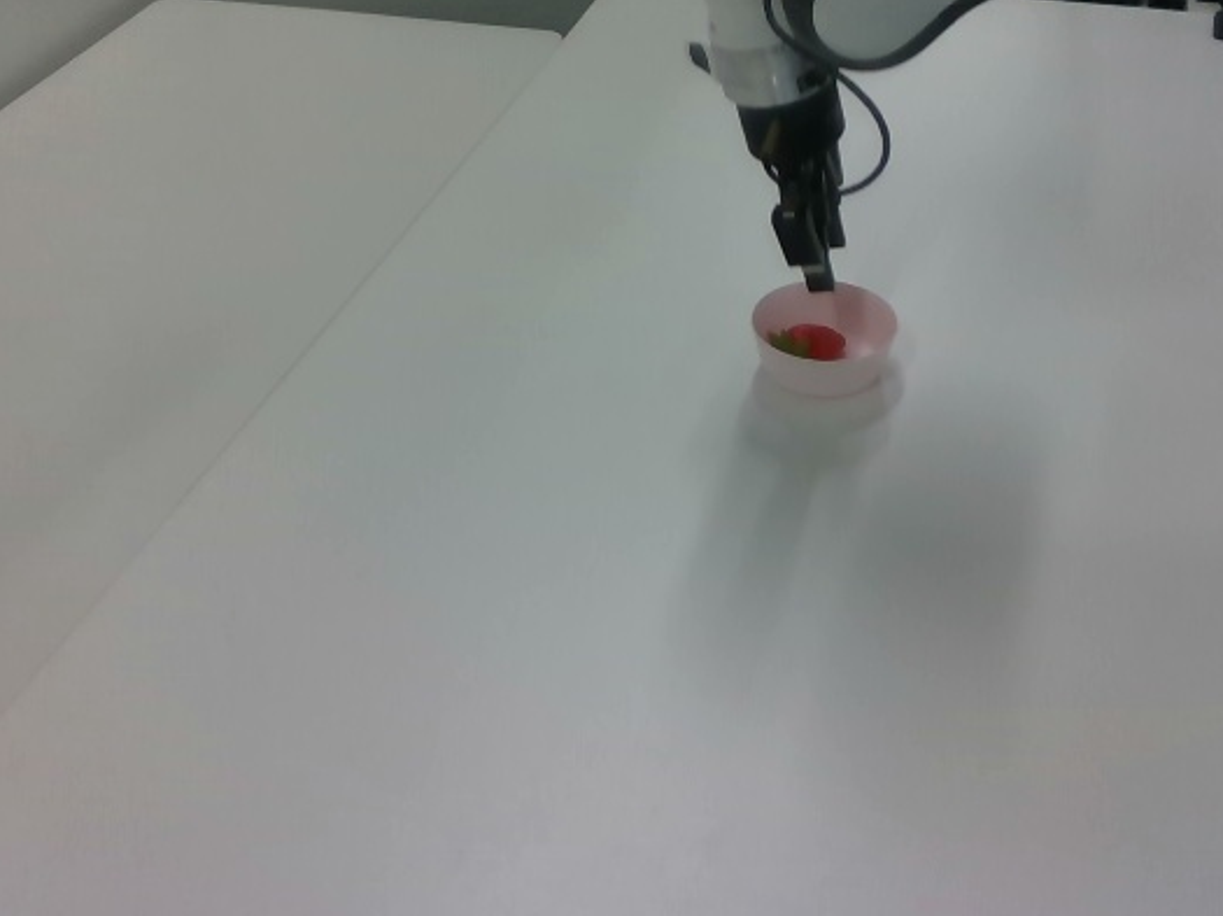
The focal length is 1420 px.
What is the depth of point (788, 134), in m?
1.034
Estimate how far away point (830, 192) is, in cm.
112.6
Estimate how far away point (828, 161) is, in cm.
109.1
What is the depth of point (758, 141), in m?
1.051
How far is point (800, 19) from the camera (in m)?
0.889
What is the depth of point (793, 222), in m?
1.048
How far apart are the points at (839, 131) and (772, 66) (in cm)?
8.9
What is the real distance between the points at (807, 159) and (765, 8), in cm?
12.7
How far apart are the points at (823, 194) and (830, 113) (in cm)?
6.7
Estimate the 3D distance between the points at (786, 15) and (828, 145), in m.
0.114
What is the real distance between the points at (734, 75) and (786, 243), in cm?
13.5
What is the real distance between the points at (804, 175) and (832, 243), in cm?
12.5
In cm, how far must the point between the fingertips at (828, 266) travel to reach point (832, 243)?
2.6
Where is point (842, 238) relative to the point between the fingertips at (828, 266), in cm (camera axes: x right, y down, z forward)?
1.3, -2.3, 1.0
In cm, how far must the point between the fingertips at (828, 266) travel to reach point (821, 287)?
4.1
